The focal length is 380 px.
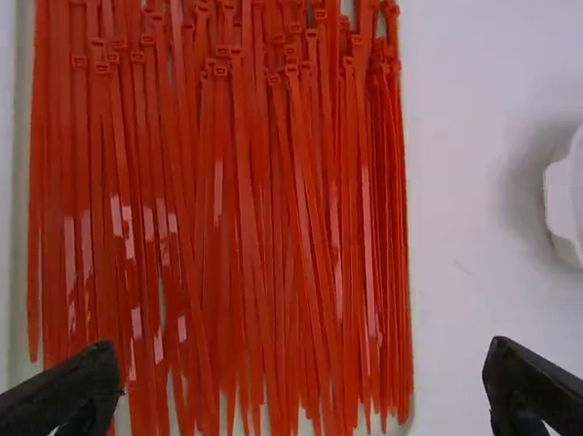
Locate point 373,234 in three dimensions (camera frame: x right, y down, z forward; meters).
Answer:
(0.061, 0.012, 0.279)

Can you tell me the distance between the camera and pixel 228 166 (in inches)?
10.27

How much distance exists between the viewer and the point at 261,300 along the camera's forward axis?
25.9cm

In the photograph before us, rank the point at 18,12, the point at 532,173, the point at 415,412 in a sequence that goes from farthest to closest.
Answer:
the point at 532,173, the point at 415,412, the point at 18,12

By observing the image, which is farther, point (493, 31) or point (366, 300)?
point (493, 31)

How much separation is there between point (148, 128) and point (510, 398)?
24.4cm

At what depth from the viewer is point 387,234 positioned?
0.279 m

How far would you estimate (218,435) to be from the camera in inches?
9.99

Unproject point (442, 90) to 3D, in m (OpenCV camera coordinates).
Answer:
(0.127, -0.107, 0.316)

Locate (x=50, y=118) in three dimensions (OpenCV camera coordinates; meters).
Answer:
(-0.152, -0.063, 0.241)

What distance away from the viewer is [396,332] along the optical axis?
0.912 ft

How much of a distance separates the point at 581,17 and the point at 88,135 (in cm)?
44.6

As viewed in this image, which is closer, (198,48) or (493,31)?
(198,48)

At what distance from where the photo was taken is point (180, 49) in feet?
0.843

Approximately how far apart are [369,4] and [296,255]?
0.202m

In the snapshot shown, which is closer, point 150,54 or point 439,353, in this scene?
point 150,54

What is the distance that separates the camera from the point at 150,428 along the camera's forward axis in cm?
24.4

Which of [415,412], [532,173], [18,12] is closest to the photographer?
[18,12]

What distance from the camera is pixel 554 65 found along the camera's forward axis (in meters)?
0.345

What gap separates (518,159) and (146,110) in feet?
1.002

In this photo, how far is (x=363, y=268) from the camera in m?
0.279

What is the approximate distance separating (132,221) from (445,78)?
271 mm

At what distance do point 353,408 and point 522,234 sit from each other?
0.206m
